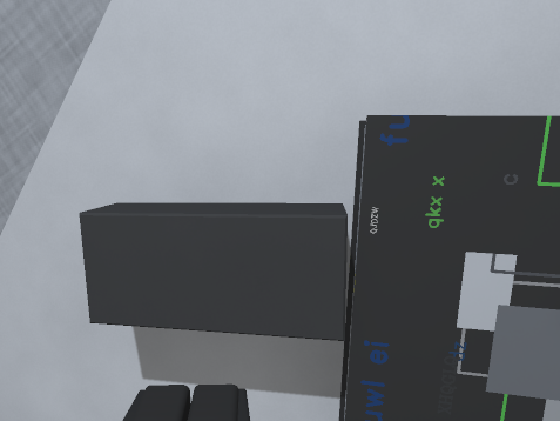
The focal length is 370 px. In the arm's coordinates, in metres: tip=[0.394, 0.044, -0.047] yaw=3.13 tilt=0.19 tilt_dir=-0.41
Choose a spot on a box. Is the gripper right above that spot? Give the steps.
Box: pixel (218, 267)
Where the gripper would land: (239, 317)
Offset right in the picture ≈ -0.007 m
Offset up in the picture ≈ 0.018 m
Picture right, in the arm's axes = (cos(yaw), sin(yaw)) = (cos(3.13), sin(3.13)) = (-1.000, 0.012)
Picture up, in the arm's axes = (-sin(yaw), cos(yaw)) = (-0.012, -1.000)
Move = offset right · picture right + offset up · picture up = -0.007 · (-1.000, 0.012) + 0.018 · (-0.012, -1.000) = (0.007, -0.018) m
Target = tip + move = (0.394, 0.044) + (0.007, -0.018) = (0.401, 0.026) m
Length of the move = √(0.007² + (-0.018)²) = 0.019 m
Lined up (within 0.02 m)? 0.019 < 0.02, so yes
